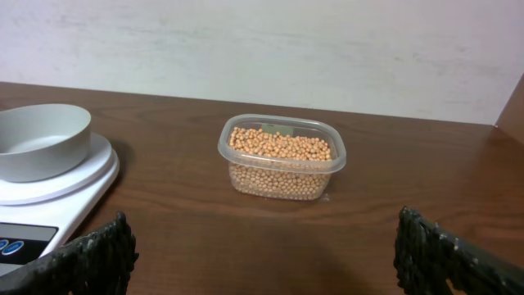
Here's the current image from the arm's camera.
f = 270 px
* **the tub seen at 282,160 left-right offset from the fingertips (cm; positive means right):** 2.5
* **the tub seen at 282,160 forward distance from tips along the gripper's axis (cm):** 20.0
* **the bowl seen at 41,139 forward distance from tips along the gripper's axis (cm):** 24.2
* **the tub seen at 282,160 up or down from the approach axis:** down
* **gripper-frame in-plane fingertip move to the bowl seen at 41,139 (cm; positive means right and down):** -28.7, 6.4
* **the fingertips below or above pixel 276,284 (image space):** above
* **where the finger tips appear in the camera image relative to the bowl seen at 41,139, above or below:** below
